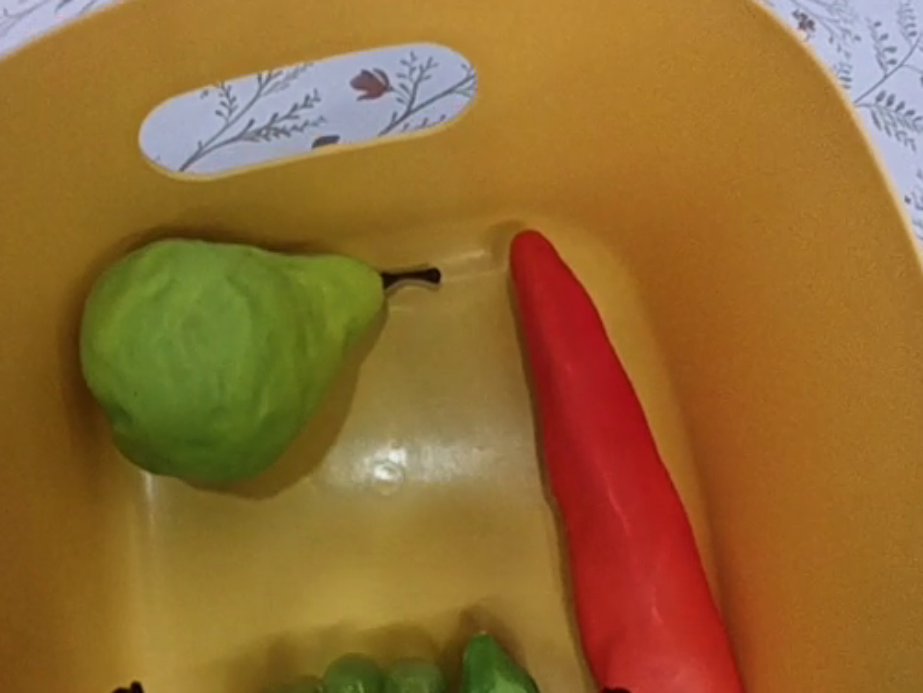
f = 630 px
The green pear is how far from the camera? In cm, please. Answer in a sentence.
Measured from the camera, the green pear is 14 centimetres away.
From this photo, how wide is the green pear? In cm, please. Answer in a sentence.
To grasp the green pear, the gripper must open about 7 centimetres.
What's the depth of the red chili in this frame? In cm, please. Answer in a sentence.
In this image, the depth of the red chili is roughly 14 centimetres.
